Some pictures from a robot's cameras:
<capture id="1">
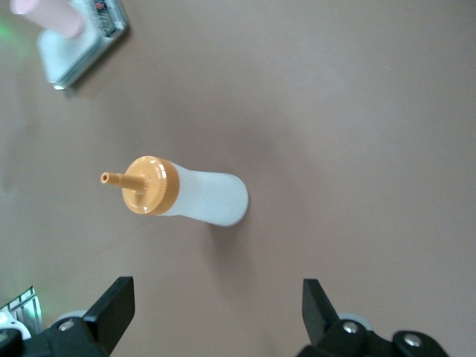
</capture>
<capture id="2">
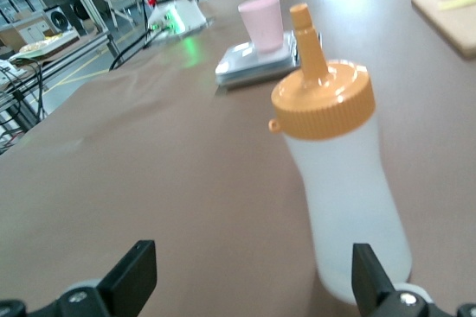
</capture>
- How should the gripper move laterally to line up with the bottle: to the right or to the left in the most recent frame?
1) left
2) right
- 2
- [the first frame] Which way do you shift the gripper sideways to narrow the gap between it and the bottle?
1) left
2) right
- 1
